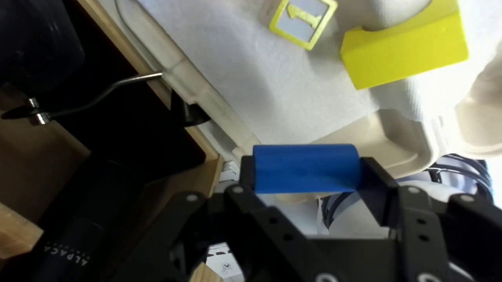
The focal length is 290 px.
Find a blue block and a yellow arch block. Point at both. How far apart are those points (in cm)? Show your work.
Blue block: at (299, 169), depth ≈ 15.9 cm
Yellow arch block: at (389, 54), depth ≈ 16.5 cm
Gap across the image ≈ 8.4 cm
Depth gap = 16.5 - 15.9 = 0.6 cm
Total distance = √(gap across the image² + depth gap²) = √(8.4² + 0.6²) = 8.4 cm
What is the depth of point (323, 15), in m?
0.165
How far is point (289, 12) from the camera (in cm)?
16.4
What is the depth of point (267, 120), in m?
0.256
